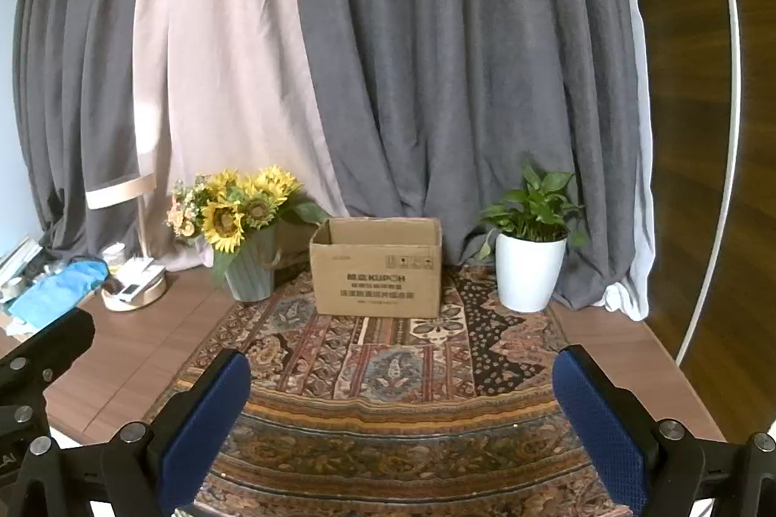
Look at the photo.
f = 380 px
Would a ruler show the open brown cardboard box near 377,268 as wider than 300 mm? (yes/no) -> No.
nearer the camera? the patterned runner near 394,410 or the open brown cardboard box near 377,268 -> The patterned runner.
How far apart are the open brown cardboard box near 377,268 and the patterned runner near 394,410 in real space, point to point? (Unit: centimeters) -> 26.1 cm.
